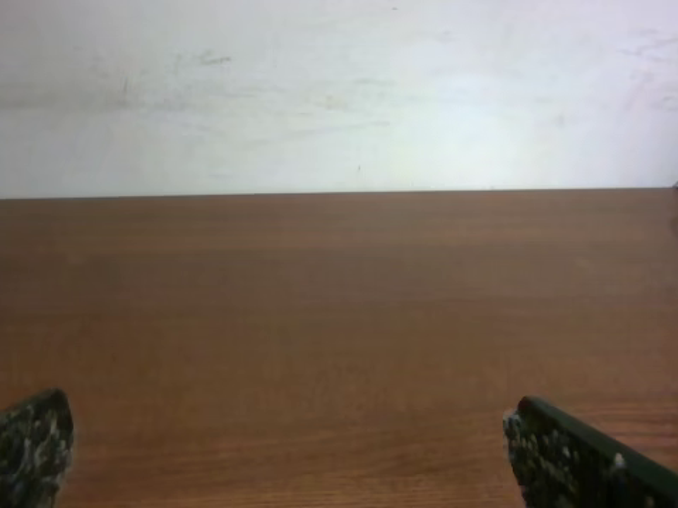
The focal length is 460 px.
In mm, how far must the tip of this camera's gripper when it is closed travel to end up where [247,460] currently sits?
201

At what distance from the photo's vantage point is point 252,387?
1.048 feet

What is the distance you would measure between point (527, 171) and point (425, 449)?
490 millimetres

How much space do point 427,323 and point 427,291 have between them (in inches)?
1.94

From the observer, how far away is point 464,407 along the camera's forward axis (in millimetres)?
318

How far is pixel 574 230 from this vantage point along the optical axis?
56.8 cm

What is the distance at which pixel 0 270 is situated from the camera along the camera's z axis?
422mm

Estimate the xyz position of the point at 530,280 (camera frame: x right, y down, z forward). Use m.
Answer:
(0.186, 0.026, 0.464)

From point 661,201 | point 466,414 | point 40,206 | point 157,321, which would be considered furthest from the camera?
point 661,201

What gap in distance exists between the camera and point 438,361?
0.355m

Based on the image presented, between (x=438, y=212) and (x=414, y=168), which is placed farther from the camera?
(x=414, y=168)

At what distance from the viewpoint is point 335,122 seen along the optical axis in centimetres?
58.6

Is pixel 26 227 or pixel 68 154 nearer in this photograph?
pixel 26 227

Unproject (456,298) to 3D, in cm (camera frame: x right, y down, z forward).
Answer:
(10.7, 4.1, 43.0)

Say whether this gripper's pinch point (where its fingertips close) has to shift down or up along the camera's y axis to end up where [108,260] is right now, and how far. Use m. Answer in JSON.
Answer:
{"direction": "up", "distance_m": 0.027}

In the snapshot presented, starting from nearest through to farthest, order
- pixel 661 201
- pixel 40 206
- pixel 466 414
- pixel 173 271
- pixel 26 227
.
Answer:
pixel 466 414 → pixel 173 271 → pixel 26 227 → pixel 40 206 → pixel 661 201

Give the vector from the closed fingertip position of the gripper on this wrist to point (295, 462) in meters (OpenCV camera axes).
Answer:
(-0.017, 0.091, 0.177)

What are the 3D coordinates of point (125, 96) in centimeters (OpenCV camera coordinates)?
(-25.7, -19.0, 53.0)

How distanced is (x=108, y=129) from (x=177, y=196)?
11.7cm

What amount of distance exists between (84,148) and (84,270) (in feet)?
0.670

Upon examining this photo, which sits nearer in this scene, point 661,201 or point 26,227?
point 26,227

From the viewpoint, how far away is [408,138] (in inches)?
24.09

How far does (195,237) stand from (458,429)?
1.101 ft

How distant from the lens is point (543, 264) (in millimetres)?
493

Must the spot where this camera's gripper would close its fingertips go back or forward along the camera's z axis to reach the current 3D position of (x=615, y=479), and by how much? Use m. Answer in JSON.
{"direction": "back", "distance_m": 0.024}

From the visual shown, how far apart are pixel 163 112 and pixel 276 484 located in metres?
0.458

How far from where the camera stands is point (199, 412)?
0.972 feet
